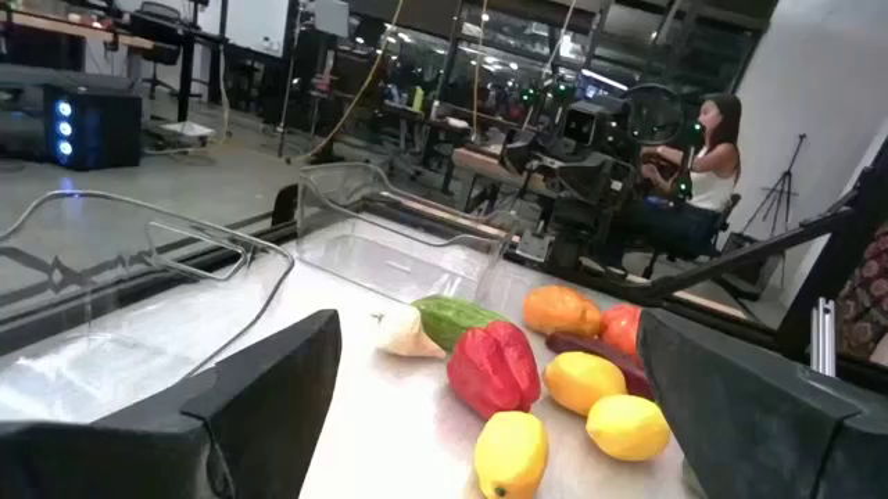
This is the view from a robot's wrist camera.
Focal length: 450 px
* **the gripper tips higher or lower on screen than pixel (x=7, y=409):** higher
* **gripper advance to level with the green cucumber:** 30 cm
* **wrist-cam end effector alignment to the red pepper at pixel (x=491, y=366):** right: 2 cm; down: 15 cm
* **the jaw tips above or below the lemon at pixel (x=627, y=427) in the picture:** above
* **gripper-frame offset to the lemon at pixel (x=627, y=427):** right: 13 cm; down: 19 cm; forward: 18 cm
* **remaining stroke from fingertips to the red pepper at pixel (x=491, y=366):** 21 cm
